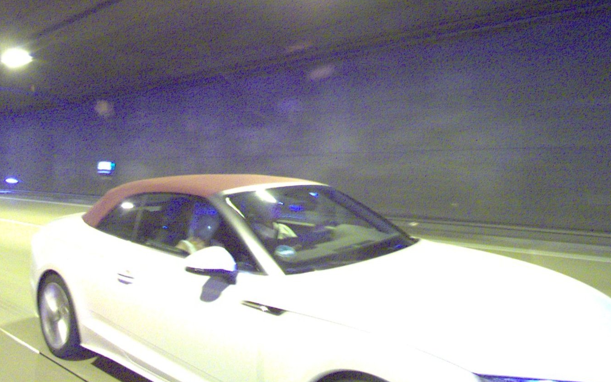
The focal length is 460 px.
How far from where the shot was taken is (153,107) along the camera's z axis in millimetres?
16718

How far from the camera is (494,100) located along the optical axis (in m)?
9.78

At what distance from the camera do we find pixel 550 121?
926 cm

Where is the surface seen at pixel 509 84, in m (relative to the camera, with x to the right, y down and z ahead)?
(4.15, -2.14, 9.65)

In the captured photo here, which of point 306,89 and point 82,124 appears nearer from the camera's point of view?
point 306,89

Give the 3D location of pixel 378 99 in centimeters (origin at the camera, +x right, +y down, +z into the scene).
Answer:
(179, -218, 1126)

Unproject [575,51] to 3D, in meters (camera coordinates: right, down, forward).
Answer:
(5.07, -2.58, 8.96)

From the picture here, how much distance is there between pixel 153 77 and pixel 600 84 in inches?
511

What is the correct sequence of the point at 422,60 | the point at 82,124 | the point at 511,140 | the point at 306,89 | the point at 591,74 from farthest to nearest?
the point at 82,124 > the point at 306,89 > the point at 422,60 > the point at 511,140 > the point at 591,74

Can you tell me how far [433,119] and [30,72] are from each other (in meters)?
13.9

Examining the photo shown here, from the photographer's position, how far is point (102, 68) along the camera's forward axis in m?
14.9

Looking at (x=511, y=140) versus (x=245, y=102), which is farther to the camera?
(x=245, y=102)

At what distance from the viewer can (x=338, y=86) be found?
12.0m

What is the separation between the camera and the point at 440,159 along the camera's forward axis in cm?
1049

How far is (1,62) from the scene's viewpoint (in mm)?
13929

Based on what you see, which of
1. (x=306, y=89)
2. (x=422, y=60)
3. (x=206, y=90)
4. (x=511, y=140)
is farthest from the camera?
(x=206, y=90)

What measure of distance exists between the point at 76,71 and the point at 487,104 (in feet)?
43.3

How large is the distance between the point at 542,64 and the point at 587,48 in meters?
0.75

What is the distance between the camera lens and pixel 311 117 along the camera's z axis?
41.1 feet

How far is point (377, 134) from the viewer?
11.3m

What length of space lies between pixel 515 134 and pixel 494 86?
3.54 ft

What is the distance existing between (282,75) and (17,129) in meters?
18.9

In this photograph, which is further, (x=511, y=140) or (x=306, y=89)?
(x=306, y=89)
